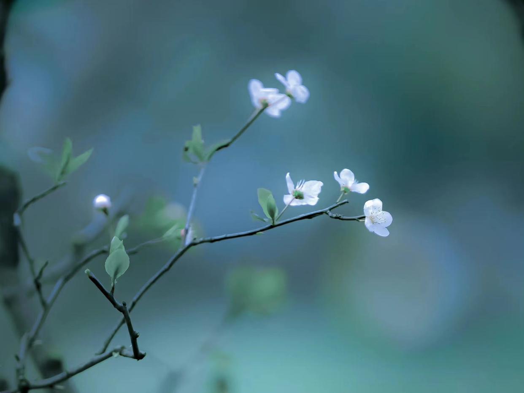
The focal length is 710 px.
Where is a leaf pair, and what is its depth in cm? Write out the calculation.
Pixel: (60, 163)
Endpoints: (29, 157), (88, 158)
Size in the image = √((88 - 29)² + (158 - 157)²) = 59 px
True size ≈ 3.9 cm
Distance = focal length · true size / size in the image = 710 · 3.9 / 59 = 46.9 cm
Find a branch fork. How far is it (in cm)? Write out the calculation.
Pixel: (124, 313)
Endpoints: (87, 269), (144, 356)
Size in the image = √((144 - 87)² + (356 - 269)²) = 104 px
True size ≈ 5.6 cm
Distance = focal length · true size / size in the image = 710 · 5.6 / 104 = 38.2 cm
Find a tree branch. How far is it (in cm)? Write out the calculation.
Pixel: (202, 241)
Endpoints: (97, 353), (344, 199)
Size in the image = √((344 - 97)² + (353 - 199)²) = 291 px
True size ≈ 17.5 cm
Distance = focal length · true size / size in the image = 710 · 17.5 / 291 = 42.7 cm
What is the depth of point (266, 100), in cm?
49.7
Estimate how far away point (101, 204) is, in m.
0.47
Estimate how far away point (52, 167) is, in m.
0.47
